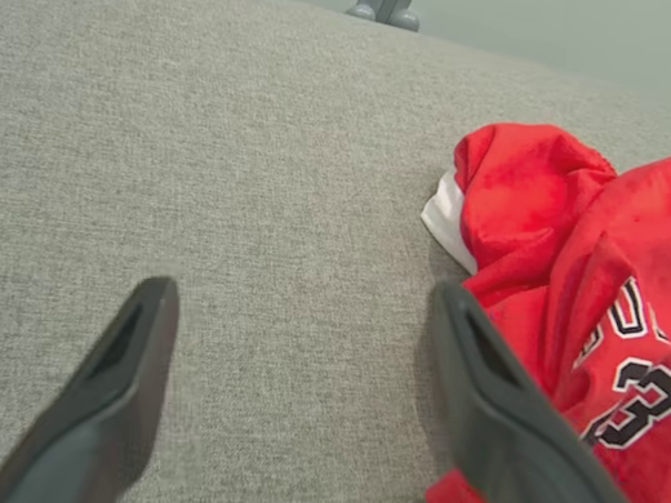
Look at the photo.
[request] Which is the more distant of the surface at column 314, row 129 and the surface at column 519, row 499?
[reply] the surface at column 314, row 129
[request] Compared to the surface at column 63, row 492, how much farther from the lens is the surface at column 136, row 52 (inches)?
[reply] 8.9 in
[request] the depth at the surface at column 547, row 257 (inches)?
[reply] 9.2 in
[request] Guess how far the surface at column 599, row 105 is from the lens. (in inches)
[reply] 17.5 in
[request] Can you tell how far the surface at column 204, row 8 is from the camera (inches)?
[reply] 13.7 in
